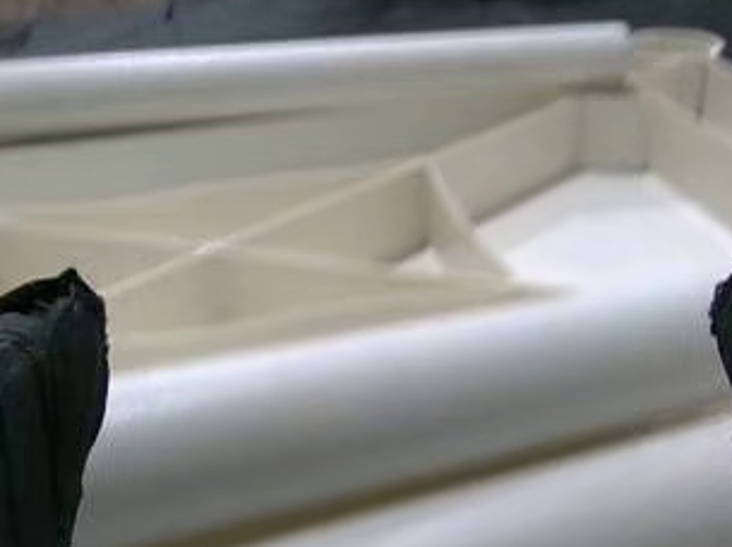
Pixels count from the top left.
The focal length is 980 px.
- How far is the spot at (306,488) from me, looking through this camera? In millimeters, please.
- Close to 167 mm.
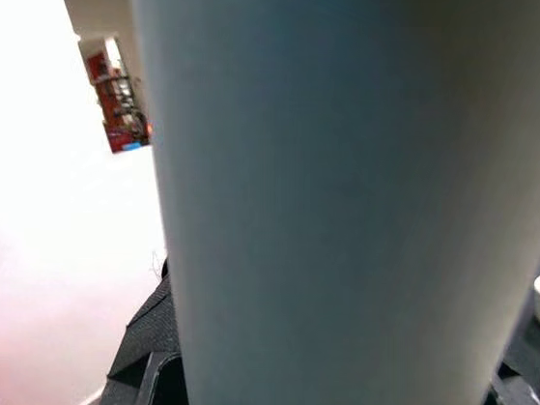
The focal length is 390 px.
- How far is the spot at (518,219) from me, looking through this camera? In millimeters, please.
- Close to 44 mm.
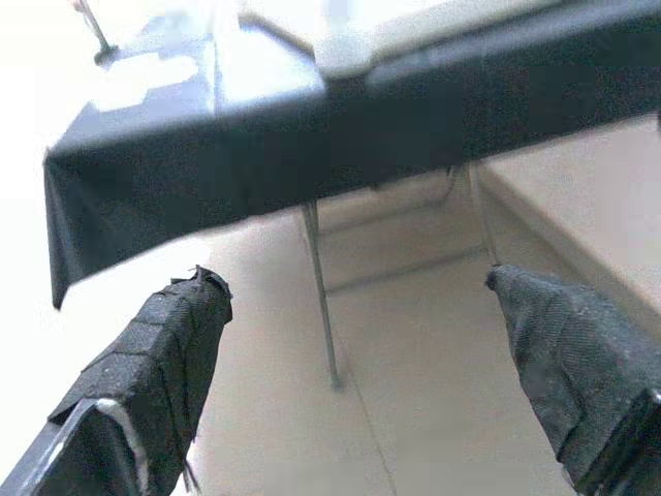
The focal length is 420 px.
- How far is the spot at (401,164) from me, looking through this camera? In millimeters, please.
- Close to 369 mm.
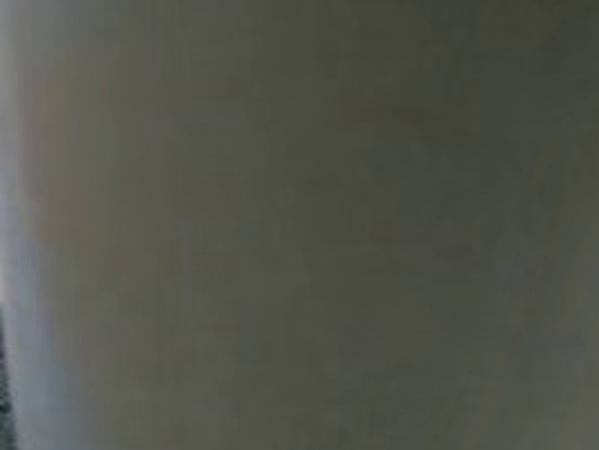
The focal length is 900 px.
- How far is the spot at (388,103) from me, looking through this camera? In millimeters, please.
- Close to 41 mm.
